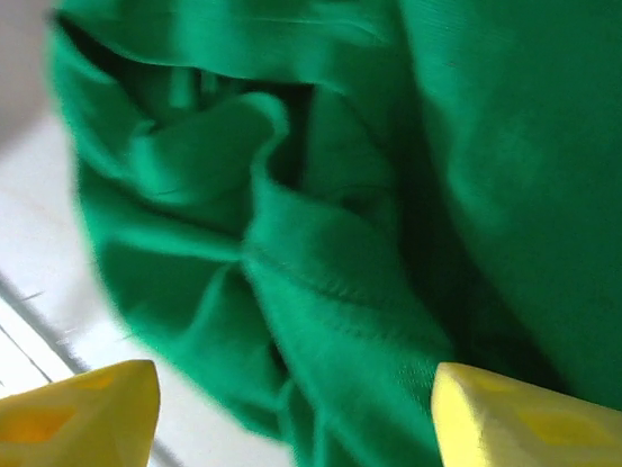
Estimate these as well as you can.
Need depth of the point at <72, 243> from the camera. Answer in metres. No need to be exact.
About 0.25 metres.

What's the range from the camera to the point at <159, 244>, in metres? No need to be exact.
About 0.15 metres.

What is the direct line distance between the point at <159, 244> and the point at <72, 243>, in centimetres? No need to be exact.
About 13 centimetres.

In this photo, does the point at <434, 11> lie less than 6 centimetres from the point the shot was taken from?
Nope.

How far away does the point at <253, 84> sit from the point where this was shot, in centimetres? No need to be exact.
About 14 centimetres.

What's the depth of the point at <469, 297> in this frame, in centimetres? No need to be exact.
About 11 centimetres.

